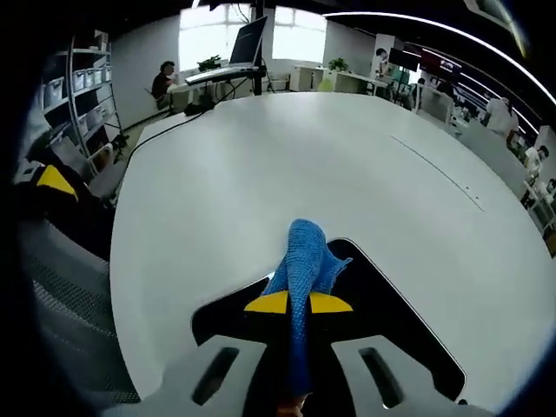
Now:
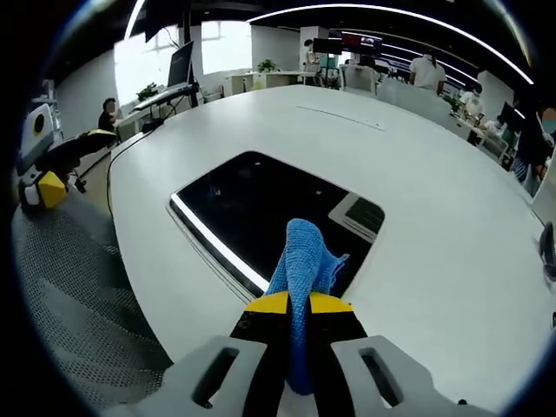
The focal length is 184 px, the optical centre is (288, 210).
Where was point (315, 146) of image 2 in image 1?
[430, 244]
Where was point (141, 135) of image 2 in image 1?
[183, 118]
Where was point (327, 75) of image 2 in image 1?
[399, 89]
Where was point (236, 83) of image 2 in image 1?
[304, 75]
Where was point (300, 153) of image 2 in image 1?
[414, 260]
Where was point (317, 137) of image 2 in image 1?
[430, 220]
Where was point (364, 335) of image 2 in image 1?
on the gripper
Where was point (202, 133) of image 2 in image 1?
[263, 148]
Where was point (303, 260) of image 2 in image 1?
moved
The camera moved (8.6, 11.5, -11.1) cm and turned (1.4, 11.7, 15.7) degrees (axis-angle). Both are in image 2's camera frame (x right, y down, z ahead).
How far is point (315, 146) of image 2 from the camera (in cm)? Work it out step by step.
Match in image 1: (430, 244)
Lens distortion: too large to triangulate
Depth by eye ~ 30.5 cm
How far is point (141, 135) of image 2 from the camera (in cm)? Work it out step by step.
Match in image 1: (183, 118)
Lens distortion: too large to triangulate
Depth by eye ~ 46.2 cm
